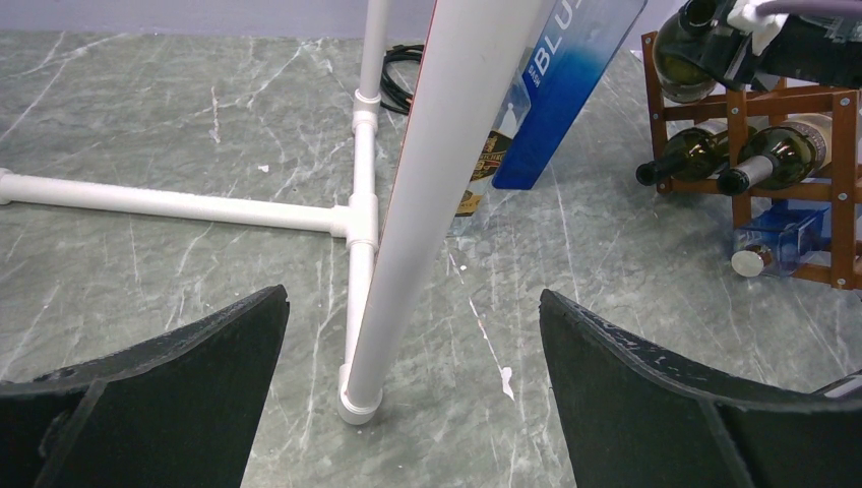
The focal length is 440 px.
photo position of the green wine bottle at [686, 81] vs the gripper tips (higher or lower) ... higher
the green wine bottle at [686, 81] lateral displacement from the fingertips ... right: 25 cm
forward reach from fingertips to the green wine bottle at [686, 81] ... 31 cm
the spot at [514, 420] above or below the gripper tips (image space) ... below
